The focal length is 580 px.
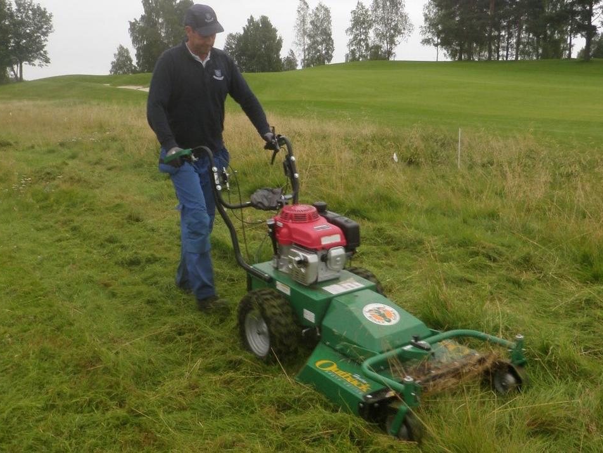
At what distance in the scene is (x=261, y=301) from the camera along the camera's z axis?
3.50m

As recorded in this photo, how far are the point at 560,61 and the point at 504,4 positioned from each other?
572 inches

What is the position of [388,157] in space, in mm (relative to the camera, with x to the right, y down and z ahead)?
(1304, -1038, 8709)

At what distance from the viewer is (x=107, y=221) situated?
269 inches

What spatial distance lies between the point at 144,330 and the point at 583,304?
3.10 metres

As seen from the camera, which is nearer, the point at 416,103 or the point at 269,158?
the point at 269,158

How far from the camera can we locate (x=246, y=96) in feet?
15.2

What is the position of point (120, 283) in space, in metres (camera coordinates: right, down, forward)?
(-1.55, 0.49, 4.99)

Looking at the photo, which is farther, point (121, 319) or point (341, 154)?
point (341, 154)

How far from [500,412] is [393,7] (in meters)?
77.2

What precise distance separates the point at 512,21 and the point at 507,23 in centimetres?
54

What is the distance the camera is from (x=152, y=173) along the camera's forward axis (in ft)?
30.3

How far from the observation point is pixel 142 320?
425cm

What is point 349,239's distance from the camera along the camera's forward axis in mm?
3605

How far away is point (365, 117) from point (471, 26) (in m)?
46.6

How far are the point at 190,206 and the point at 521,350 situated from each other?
7.95 ft

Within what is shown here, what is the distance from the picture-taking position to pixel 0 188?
828 centimetres

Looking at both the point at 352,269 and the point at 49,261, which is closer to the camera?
the point at 352,269

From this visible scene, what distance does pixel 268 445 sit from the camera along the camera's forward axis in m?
2.76

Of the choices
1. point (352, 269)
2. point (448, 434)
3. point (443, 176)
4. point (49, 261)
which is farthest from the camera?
point (443, 176)

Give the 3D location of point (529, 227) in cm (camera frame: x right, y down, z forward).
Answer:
(221, 1, 564)

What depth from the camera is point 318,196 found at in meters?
7.19

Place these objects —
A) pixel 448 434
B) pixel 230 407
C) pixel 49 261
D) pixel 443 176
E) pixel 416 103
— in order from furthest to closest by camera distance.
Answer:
pixel 416 103 → pixel 443 176 → pixel 49 261 → pixel 230 407 → pixel 448 434
